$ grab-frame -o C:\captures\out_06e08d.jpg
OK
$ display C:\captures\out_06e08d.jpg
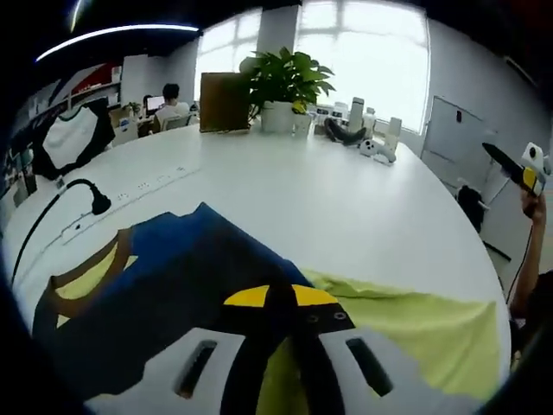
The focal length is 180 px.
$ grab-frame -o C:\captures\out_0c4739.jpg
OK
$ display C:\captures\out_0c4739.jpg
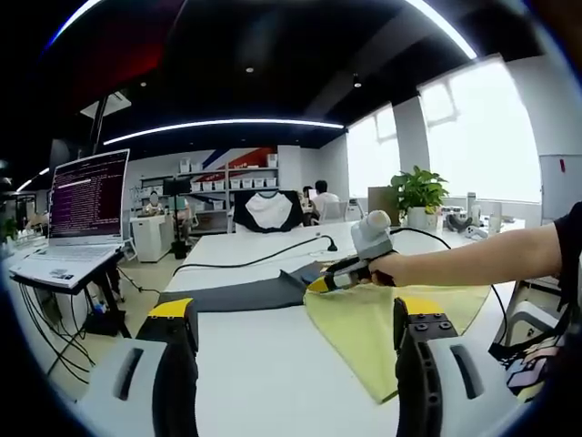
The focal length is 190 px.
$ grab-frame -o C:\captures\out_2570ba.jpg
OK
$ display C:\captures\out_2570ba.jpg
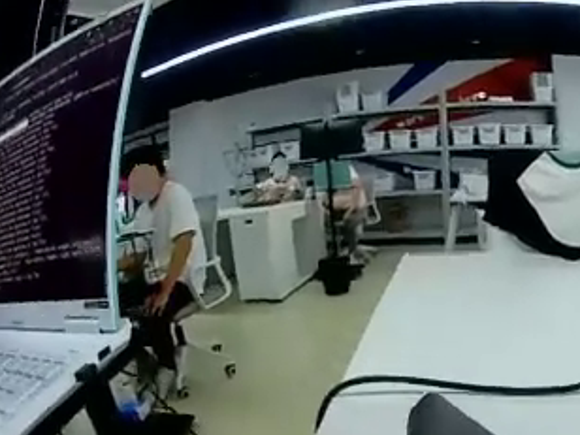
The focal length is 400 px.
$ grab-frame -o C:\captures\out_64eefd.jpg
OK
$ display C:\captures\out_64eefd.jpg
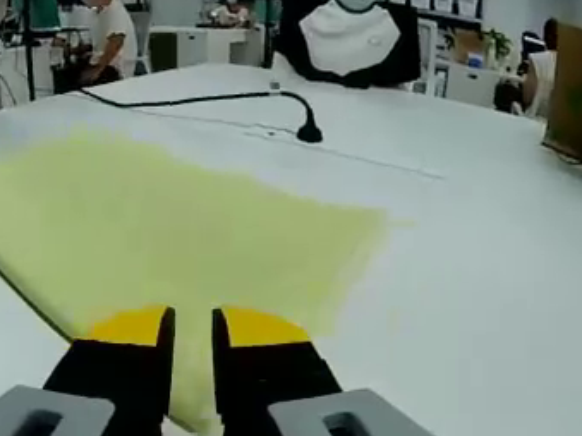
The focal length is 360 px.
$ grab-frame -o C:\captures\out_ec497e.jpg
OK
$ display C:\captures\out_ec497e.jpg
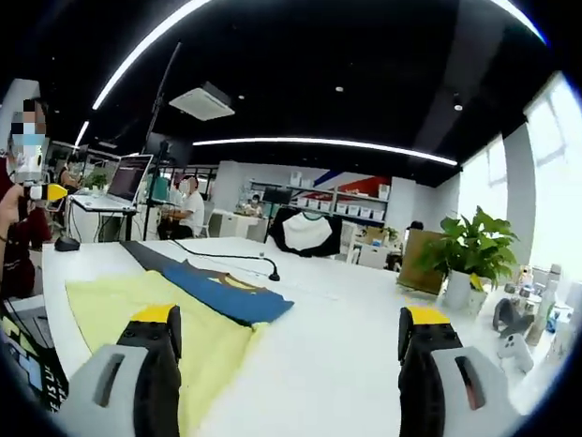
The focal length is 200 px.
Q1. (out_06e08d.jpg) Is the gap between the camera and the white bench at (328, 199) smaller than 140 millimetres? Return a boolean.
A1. false

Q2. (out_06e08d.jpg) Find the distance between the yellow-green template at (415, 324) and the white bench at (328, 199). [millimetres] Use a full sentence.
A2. Measured point to point, the yellow-green template at (415, 324) and the white bench at (328, 199) are 199 millimetres apart.

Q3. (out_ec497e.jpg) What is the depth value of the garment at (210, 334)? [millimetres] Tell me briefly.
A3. The garment at (210, 334) sits 256 millimetres from the camera.

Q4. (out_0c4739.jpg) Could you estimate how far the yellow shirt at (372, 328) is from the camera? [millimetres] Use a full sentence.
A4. The distance between the lens and the yellow shirt at (372, 328) is 241 millimetres.

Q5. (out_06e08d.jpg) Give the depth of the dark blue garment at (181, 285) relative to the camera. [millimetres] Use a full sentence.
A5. The z-distance from the camera to the dark blue garment at (181, 285) is 109 millimetres.

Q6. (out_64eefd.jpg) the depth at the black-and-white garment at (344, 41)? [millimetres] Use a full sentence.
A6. The photo places the black-and-white garment at (344, 41) at a depth of 1009 millimetres.

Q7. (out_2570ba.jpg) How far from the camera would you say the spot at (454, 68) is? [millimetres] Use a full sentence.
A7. The range from the camera to the spot at (454, 68) is 4769 millimetres.

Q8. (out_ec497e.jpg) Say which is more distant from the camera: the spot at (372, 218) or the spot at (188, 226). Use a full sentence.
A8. Depth comparison of the spot at (372, 218) and the spot at (188, 226): the farther is the spot at (372, 218).

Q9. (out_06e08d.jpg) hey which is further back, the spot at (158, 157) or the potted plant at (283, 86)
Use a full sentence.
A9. Ranking the spot at (158, 157) and the potted plant at (283, 86) by depth, the farther comes out as the potted plant at (283, 86).

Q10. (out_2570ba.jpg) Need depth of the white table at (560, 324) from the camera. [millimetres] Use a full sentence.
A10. The white table at (560, 324) appears at a camera distance of 390 millimetres.

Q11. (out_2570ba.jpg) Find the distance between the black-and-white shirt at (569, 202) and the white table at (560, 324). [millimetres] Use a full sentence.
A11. Taking depth into account, the black-and-white shirt at (569, 202) and the white table at (560, 324) are 570 millimetres apart.

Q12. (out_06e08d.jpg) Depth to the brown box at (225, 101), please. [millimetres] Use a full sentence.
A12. By my estimate, the brown box at (225, 101) is 619 millimetres from the camera.

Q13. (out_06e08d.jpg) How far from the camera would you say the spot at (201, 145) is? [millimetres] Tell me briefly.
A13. The depth of the spot at (201, 145) is 460 millimetres.

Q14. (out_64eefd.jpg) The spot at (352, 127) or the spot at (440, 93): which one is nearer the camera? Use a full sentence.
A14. Between the spot at (352, 127) and the spot at (440, 93), the one that comes first in depth is the spot at (352, 127).

